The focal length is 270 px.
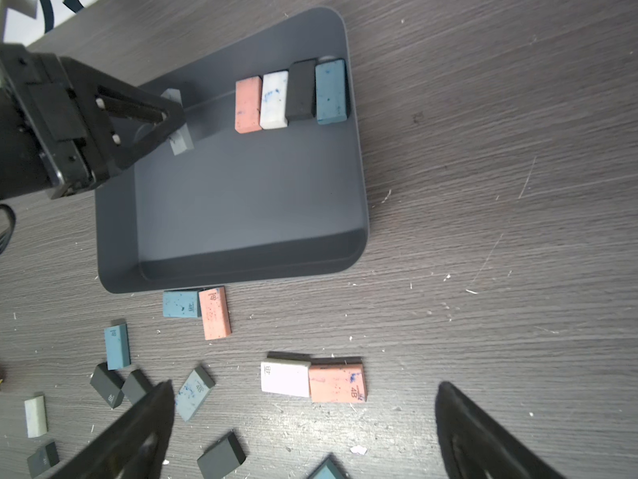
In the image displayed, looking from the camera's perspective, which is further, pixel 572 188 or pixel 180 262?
pixel 180 262

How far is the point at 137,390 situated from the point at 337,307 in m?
0.239

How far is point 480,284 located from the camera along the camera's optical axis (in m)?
0.194

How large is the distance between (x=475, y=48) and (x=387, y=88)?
6.5 centimetres

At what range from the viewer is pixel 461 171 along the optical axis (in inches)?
7.92

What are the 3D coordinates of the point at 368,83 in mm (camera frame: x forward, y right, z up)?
(227, 41, 122)

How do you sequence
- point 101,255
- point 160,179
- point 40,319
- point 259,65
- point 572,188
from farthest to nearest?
point 40,319
point 160,179
point 101,255
point 259,65
point 572,188

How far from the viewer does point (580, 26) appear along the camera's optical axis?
18.2cm

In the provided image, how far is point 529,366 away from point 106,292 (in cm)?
43.0

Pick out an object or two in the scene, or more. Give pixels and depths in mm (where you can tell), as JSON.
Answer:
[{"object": "grey eraser", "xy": [180, 141]}, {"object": "pink eraser", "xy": [248, 103], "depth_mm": 249}]

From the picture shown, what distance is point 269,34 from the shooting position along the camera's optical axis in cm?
21.4

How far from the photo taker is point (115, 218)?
283mm

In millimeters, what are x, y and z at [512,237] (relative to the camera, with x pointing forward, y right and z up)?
(189, 133, 1)

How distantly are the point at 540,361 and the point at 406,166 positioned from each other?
0.505ft

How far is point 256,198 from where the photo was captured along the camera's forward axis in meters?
0.255

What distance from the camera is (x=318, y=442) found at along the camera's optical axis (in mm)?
227

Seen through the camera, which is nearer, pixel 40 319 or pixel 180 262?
pixel 180 262

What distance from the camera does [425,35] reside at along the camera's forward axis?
0.702 ft
